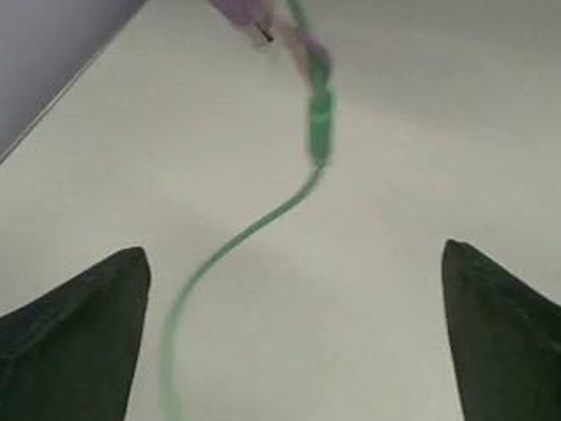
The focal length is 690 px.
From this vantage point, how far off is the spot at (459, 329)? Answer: 13.3 centimeters
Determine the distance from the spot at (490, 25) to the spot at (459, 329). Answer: 50.8 centimeters
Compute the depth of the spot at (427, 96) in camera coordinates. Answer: 56.8 centimeters
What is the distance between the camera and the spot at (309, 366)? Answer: 47.7 centimeters
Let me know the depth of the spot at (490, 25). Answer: 58.2 centimeters
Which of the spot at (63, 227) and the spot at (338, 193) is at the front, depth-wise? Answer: the spot at (338, 193)
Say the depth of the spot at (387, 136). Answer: 56.3 centimeters
